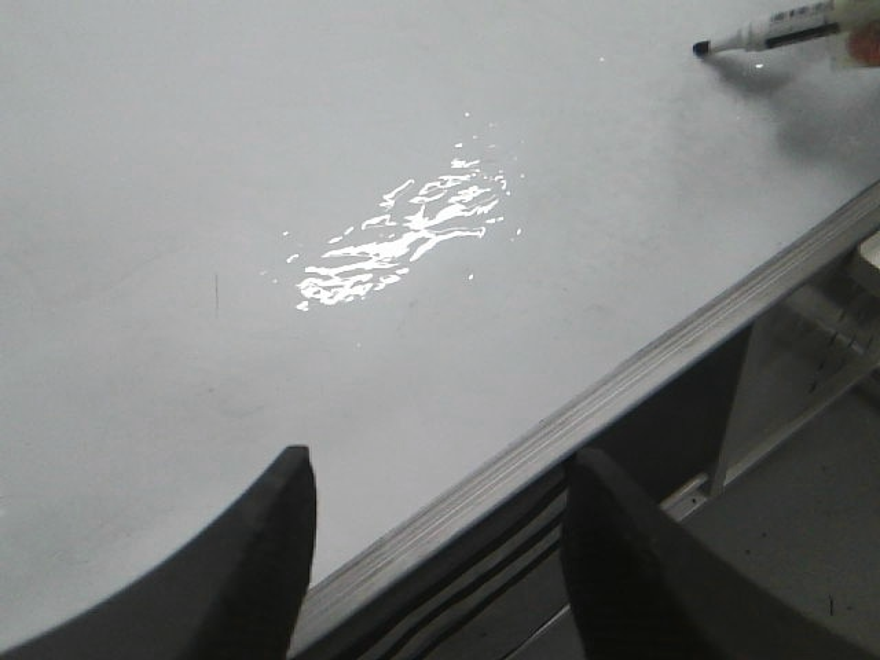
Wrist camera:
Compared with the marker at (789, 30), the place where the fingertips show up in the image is lower.
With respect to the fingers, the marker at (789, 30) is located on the right.
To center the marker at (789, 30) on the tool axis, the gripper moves 15.5 cm to the right and 7.8 cm up.
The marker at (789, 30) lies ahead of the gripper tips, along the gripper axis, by 22.1 cm.
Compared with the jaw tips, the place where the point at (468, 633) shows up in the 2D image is lower.
